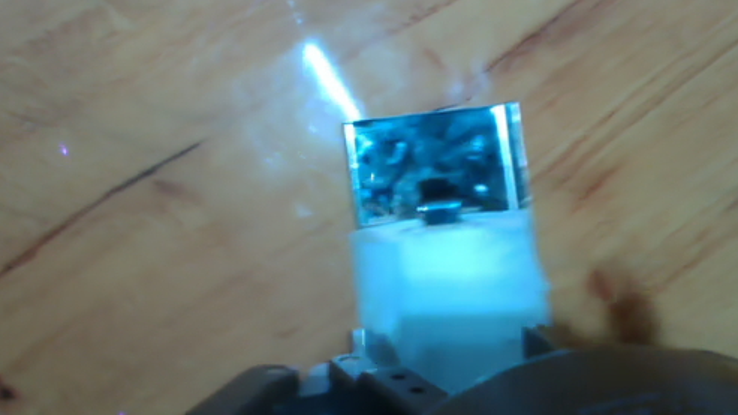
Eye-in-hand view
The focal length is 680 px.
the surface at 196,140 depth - 409 mm
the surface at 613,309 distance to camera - 413 mm
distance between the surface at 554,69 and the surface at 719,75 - 96 mm
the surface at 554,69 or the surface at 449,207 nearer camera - The surface at 449,207
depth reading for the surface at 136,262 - 409 mm
